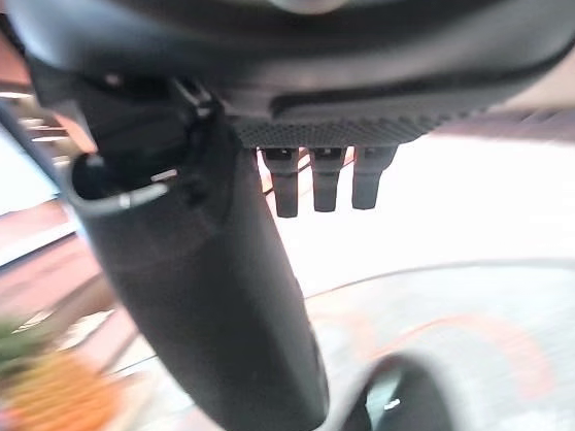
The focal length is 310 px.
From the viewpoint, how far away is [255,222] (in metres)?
0.07

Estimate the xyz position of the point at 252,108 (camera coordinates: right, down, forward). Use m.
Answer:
(-0.007, -0.021, 0.064)

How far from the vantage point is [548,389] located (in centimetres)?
16.2

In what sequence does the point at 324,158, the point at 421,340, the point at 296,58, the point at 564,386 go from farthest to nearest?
1. the point at 421,340
2. the point at 564,386
3. the point at 324,158
4. the point at 296,58

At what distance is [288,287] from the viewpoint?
0.273 feet

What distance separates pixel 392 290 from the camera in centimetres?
34.0

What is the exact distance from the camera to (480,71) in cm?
5.3

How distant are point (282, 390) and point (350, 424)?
0.541 ft

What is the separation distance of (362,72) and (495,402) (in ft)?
0.69

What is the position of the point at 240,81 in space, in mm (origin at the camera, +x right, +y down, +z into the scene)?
(-8, -23, 56)

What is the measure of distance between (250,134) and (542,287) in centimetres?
25.3

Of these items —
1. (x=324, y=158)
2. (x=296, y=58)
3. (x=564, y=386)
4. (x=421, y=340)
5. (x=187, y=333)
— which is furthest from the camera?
(x=421, y=340)

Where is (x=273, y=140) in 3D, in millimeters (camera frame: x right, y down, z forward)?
(-3, -19, 80)

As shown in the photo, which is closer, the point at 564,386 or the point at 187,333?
the point at 187,333

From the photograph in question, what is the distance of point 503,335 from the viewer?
8.15 inches

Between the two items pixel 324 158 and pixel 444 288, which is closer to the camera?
pixel 324 158

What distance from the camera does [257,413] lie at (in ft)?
0.30

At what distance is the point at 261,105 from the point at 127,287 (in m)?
0.05

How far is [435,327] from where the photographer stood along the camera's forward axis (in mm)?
254

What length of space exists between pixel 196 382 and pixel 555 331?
22.1 cm

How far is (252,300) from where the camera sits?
0.07 metres

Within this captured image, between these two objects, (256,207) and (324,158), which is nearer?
(256,207)

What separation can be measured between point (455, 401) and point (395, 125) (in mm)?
203
